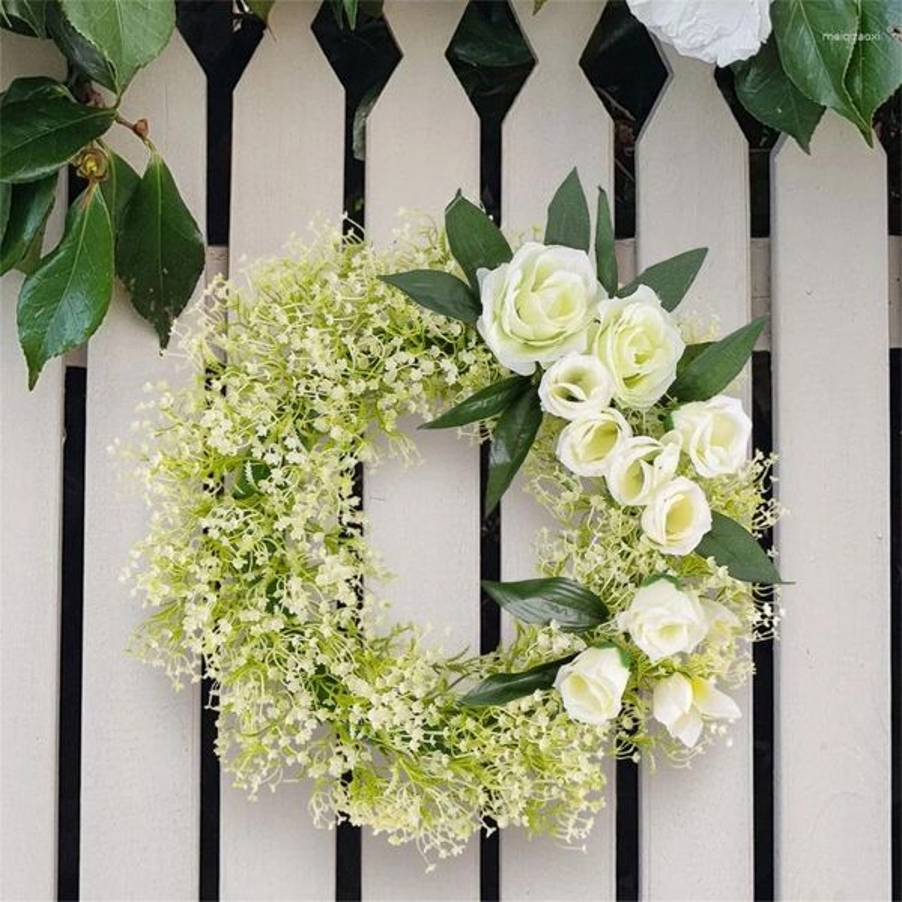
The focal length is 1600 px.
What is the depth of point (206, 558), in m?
1.022
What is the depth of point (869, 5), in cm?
98.8
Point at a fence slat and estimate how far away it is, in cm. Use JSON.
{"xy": [118, 516], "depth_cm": 108.4}
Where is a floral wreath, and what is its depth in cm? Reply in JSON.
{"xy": [588, 465], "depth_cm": 98.9}
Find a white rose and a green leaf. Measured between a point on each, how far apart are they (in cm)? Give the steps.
White rose: at (538, 305), depth ≈ 97.5 cm
Green leaf: at (68, 286), depth ≈ 101.3 cm
Gap in the image plane ≈ 29.5 cm
Depth gap = 101.3 − 97.5 = 3.8 cm
Total distance = √(gap in the image plane² + depth gap²) = √(29.5² + 3.8²) = 29.7 cm
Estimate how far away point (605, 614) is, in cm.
101.6
